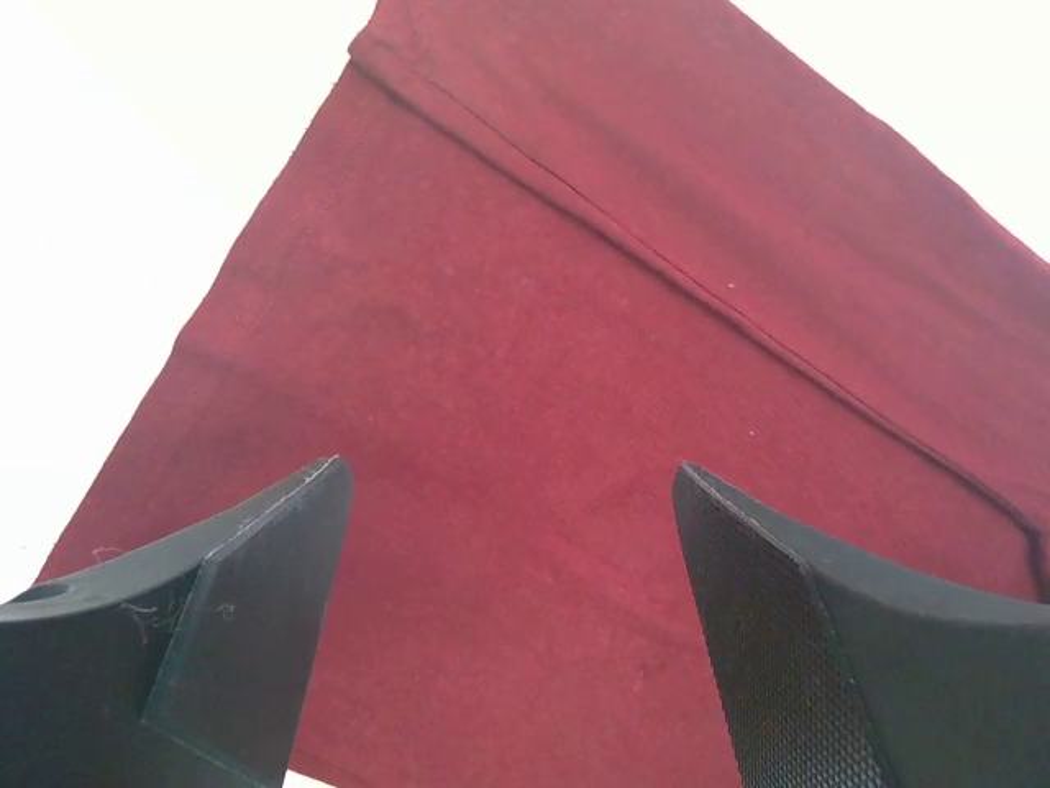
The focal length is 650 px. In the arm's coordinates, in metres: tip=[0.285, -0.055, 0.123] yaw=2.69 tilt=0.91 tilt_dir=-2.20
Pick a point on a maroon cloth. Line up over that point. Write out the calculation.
Maroon cloth: at (570, 250)
Going straight down, the gripper lands at: (448, 448)
Gap right in the image ≈ 0.049 m
Gap up in the image ≈ 0.079 m
Image right, in the arm's axes = (cos(yaw), sin(yaw)) = (cos(2.69), sin(2.69)) = (-0.900, 0.436)
Image up, in the arm's axes = (-sin(yaw), cos(yaw)) = (-0.436, -0.900)
Move = gap right × image right + gap up × image up = 0.049 × (-0.900, 0.436) + 0.079 × (-0.436, -0.900) = (-0.079, -0.050) m
Target = tip + move = (0.285, -0.055) + (-0.079, -0.050) = (0.206, -0.105) m
Length of the move = √((-0.079)² + (-0.050)²) = 0.093 m
Already lined up (within 0.02 m)? 0.093 ≥ 0.02, so no
